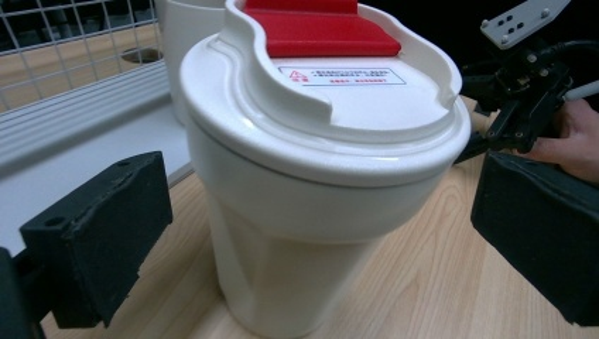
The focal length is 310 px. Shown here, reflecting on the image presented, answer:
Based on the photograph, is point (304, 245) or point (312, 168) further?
point (304, 245)

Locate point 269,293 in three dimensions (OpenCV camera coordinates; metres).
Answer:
(-0.013, 0.054, 0.134)

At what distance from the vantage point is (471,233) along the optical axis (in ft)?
0.83

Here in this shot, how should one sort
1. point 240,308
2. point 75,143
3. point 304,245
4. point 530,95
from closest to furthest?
point 304,245, point 240,308, point 75,143, point 530,95

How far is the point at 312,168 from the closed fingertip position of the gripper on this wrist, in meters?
0.04

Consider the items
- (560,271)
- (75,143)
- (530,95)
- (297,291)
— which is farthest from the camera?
(530,95)

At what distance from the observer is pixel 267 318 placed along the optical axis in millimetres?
153

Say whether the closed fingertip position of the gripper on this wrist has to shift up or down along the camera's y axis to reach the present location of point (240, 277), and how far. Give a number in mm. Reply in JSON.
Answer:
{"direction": "down", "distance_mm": 46}

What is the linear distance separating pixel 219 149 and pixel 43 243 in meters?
0.04

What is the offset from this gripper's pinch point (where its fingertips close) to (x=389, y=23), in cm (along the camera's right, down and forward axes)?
(2.8, -6.5, 1.9)

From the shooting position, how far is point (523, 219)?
0.07m

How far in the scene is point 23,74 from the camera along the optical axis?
0.32 m

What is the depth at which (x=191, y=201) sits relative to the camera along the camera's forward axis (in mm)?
233

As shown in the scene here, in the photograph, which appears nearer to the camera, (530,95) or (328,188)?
(328,188)

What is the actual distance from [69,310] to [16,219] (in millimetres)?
178

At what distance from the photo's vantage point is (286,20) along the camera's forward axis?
123 millimetres

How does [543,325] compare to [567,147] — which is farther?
[567,147]

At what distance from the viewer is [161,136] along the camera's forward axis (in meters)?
0.26

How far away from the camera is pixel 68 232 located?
53 mm

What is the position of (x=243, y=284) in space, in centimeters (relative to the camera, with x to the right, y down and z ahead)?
(-2.6, 5.2, 14.0)

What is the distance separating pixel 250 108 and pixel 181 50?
0.16 metres

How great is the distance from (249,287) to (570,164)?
316 millimetres

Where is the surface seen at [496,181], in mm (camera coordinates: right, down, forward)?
(50, 3, 78)

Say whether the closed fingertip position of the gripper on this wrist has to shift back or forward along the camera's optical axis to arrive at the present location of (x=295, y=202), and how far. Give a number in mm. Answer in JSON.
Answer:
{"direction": "back", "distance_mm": 27}

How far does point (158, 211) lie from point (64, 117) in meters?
0.25

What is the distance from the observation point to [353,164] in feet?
0.25

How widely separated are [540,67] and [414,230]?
18.3 centimetres
